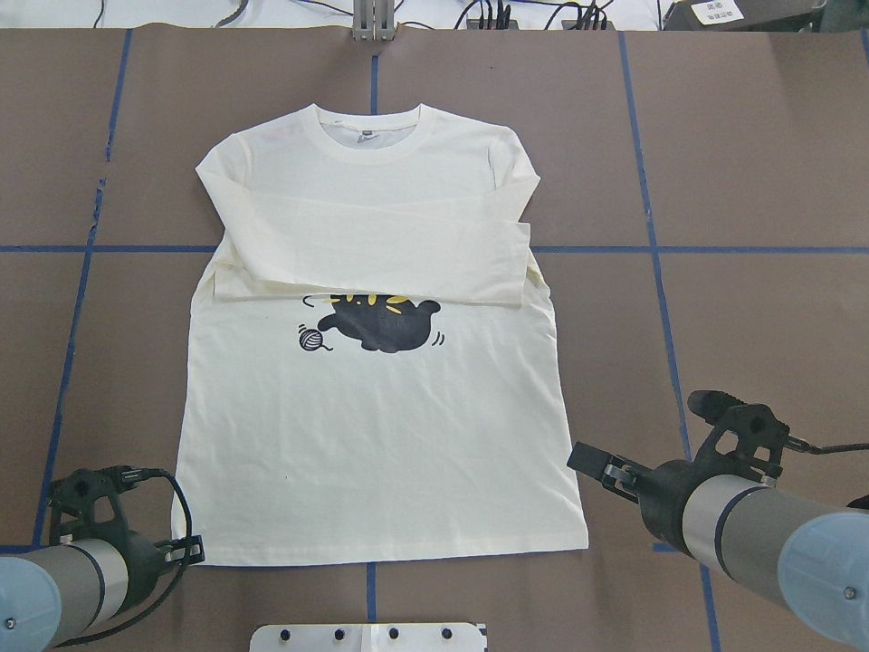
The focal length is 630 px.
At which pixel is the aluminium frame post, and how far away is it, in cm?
(374, 20), 99.1 cm
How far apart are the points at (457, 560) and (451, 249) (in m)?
0.412
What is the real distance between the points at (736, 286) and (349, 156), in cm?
58.4
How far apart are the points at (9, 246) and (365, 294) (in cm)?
50.9
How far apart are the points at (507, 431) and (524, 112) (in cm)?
50.2
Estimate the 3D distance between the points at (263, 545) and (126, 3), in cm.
103.7
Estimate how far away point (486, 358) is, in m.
0.834
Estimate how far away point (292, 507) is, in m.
0.768
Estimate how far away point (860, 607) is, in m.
0.355
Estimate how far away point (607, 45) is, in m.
1.030
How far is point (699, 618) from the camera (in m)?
0.734
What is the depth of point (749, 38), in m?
1.037
